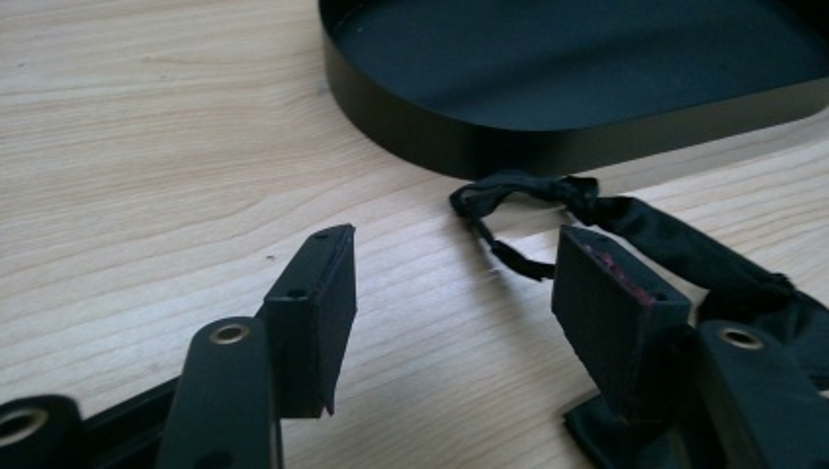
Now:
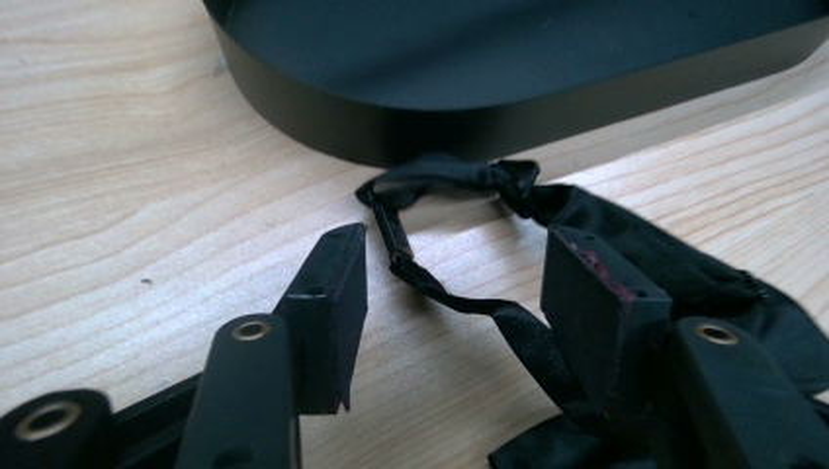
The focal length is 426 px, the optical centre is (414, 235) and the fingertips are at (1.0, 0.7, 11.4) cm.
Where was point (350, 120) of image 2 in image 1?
[439, 135]
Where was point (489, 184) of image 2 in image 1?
[558, 195]
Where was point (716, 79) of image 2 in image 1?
[744, 121]
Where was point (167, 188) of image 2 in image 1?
[284, 184]
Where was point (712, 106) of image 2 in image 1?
[742, 144]
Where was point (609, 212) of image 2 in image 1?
[664, 220]
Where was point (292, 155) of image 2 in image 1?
[386, 163]
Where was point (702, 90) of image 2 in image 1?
[733, 131]
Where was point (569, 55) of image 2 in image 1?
[617, 95]
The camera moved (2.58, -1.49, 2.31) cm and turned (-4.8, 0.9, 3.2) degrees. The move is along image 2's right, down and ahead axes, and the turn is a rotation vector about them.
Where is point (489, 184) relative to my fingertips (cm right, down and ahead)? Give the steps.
Match in image 1: (558, 195)
Lens distortion: small
Corrected for the turn = (558, 195) rotated by (4.8, -0.9, -3.2) degrees = (549, 151)
Parallax in x = 549 - 489 = 60 px
Pixels from centre = 549 - 414 = 135 px
Depth = (focal length × move right - pixels from centre × move ahead) / parallax = (426 × 2.58 - 135 × 2.31) / 60 = (1099.08 - 311.85) / 60 = 787.23 / 60 = 13.1 cm
Right of the camera = (x - centre x) × depth / focal length = (489 - 414) × 13.1 / 426 = 2.3 cm
Down from the camera = (y - centre y) × depth / focal length = (184 - 235) × 13.1 / 426 = -1.6 cm
From the fingertips = (right, down, depth) - fingertips = (2.3, -1.6, 13.1) - (1.0, 0.7, 11.4) = (1.3, -2.3, 1.7) cm
Is that point where the fingertips would close? no
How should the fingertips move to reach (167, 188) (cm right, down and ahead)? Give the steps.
Match in image 1: (284, 184)
Lens distortion: small
Corrected for the turn = (284, 184) rotated by (4.8, -0.9, -3.2) degrees = (271, 155)
Parallax in x = 271 - 167 = 104 px
Pixels from centre = 271 - 414 = -143 px
Depth = (focal length × move right - pixels from centre × move ahead) / parallax = (426 × 2.58 - (-143) × 2.31) / 104 = (1099.08 - (-330.33)) / 104 = 1429.41 / 104 = 13.7 cm
Right of the camera = (x - centre x) × depth / focal length = (167 - 414) × 13.7 / 426 = -7.9 cm
Down from the camera = (y - centre y) × depth / focal length = (188 - 235) × 13.7 / 426 = -1.5 cm
From the fingertips = (right, down, depth) - fingertips = (-7.9, -1.5, 13.7) - (1.0, 0.7, 11.4) = (-8.9, -2.2, 2.3) cm
Is that point where the fingertips would close? no
